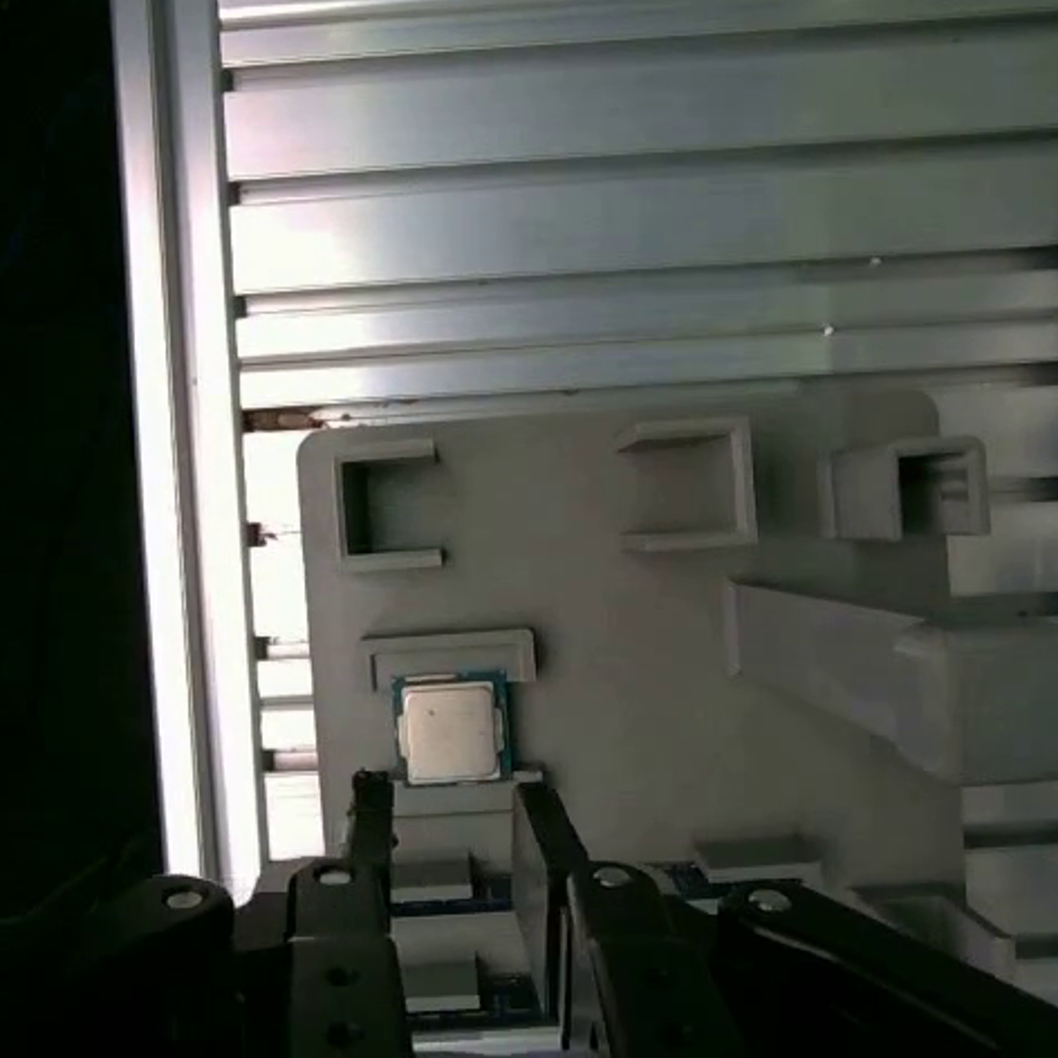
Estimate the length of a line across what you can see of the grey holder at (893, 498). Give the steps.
True span ≈ 4.9 cm
Opposite edges: (820, 495), (986, 483)
Apparent span = √((986 - 820)² + (495 - 483)²) = 166 px
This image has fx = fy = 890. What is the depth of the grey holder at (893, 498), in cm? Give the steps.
Distance from the camera = focal length · true span / apparent span = 890 · 4.9 / 166 = 26.3 cm
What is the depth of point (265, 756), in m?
0.315
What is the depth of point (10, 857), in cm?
117.4
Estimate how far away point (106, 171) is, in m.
1.158
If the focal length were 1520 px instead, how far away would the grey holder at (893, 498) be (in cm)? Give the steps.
Distance from the camera = focal length · true span / apparent span = 1520 · 4.9 / 166 = 44.9 cm
